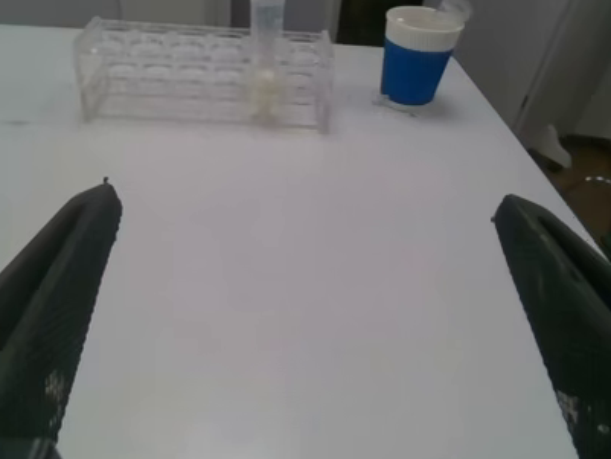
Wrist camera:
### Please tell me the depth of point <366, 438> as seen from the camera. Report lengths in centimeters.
25.9 centimeters, roughly.

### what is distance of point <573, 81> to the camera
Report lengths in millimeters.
Point <573, 81> sits about 1743 millimeters away.

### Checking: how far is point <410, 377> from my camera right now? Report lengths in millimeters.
291 millimeters, roughly.

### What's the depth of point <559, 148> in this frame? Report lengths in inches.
Depth: 71.7 inches.

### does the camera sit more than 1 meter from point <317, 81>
No

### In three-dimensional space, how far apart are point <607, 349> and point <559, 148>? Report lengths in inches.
That's roughly 77.0 inches.

